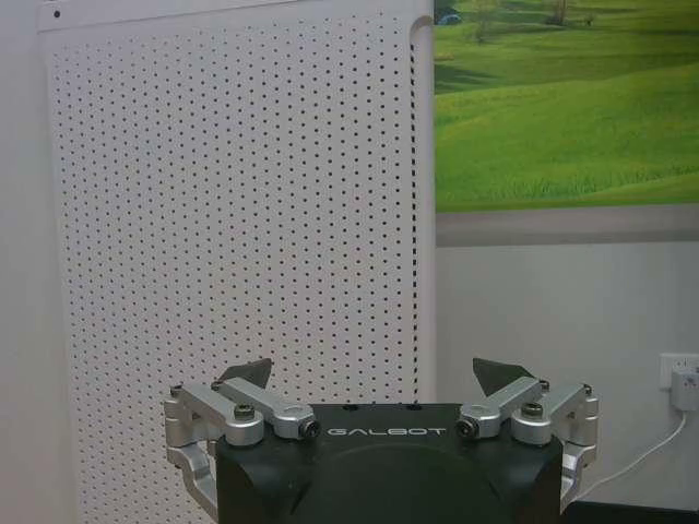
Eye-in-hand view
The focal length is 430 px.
Identify whichever of the green landscape mural at (568, 109) and pixel (158, 131) lies farther from the camera. Reply in plain English.
The green landscape mural at (568, 109).
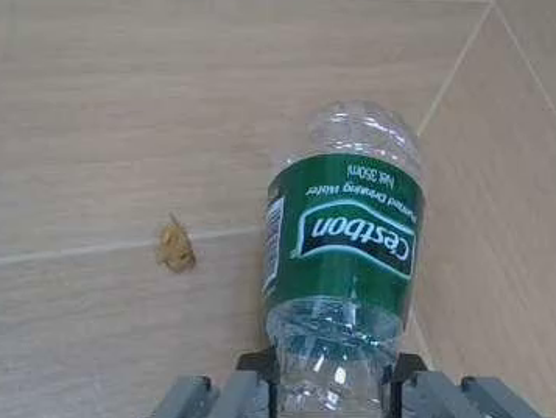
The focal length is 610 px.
Identify whichever of the green bottle at (344, 240) and the small brown scrap at (175, 244) lies farther from the camera. Reply in plain English.
The small brown scrap.
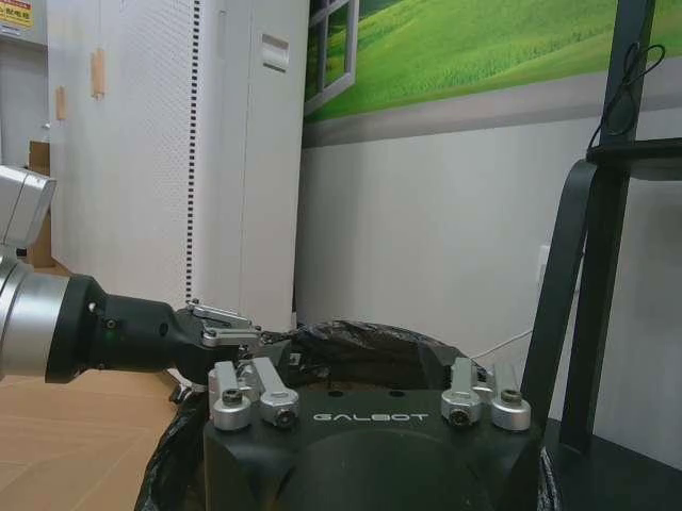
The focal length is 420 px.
Identify whichever of the bin at (362, 345) and pixel (542, 273) lies farther from the camera. Reply in plain English.
Pixel (542, 273).
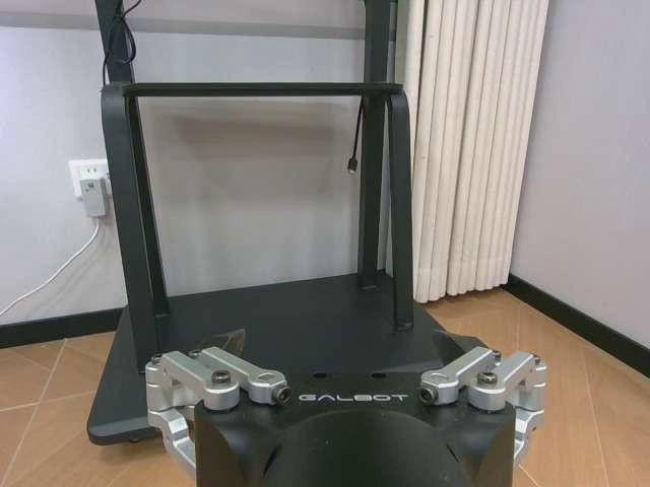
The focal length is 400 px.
Identify whichever of pixel (517, 306) and pixel (87, 268) lies farther from the camera. Reply in plain English.
Pixel (517, 306).
